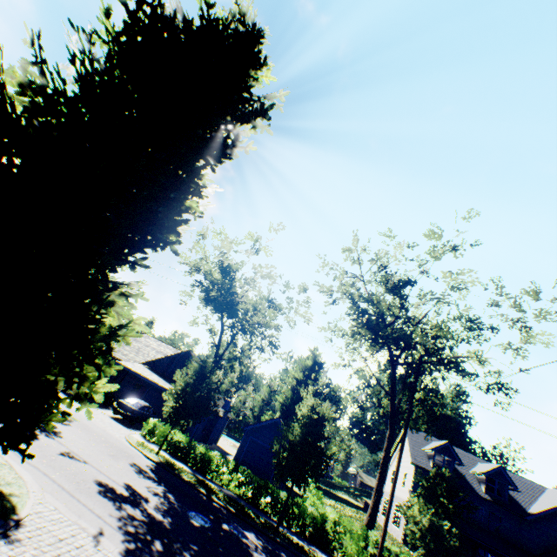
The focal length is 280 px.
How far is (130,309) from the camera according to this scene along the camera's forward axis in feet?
21.6

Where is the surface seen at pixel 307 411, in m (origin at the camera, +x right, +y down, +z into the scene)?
(1.79, 8.13, 17.06)

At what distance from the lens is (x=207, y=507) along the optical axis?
43.3 ft

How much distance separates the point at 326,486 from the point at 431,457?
127ft

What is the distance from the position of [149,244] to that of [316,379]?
199ft

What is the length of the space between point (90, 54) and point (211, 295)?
17264 mm

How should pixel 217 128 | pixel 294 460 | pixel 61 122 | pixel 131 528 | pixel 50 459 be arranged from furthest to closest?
pixel 294 460
pixel 50 459
pixel 131 528
pixel 217 128
pixel 61 122

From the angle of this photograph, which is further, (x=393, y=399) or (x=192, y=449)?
(x=393, y=399)

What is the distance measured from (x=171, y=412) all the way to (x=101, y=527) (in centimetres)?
1076

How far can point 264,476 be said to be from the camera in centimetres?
2605

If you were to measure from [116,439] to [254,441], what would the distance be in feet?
49.7

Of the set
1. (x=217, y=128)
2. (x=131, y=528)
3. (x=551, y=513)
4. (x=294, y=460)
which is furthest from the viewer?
(x=551, y=513)

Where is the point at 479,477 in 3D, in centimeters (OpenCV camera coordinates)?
(2132, 2104, 2947)

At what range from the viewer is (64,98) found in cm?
556

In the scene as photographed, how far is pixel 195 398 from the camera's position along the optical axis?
716 inches

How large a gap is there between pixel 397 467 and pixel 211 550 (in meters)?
10.3

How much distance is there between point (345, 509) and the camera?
34.3m

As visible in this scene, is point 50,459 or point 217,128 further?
point 50,459

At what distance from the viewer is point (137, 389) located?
30.8 meters

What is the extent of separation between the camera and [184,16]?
7238 millimetres

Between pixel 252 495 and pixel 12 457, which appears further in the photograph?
pixel 252 495

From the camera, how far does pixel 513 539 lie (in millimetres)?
25984

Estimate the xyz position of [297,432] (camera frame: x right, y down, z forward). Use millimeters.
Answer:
(1068, 8769, 15898)
